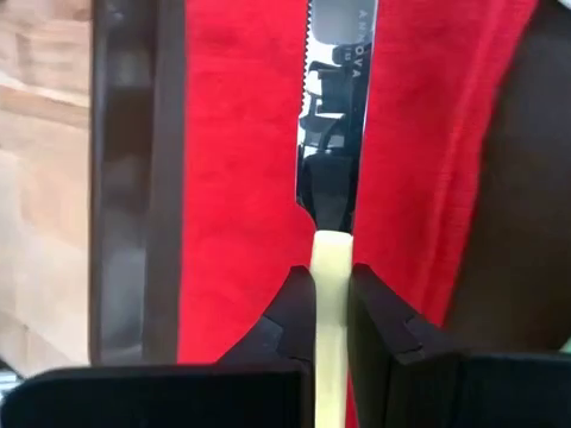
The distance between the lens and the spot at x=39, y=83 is 23.6 cm.
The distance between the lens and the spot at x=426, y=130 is 11.1 cm.
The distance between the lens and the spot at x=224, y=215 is 16.6 cm.
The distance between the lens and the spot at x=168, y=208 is 19.5 cm.
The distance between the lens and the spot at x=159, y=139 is 18.9 cm.
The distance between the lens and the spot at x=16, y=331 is 30.6 cm.
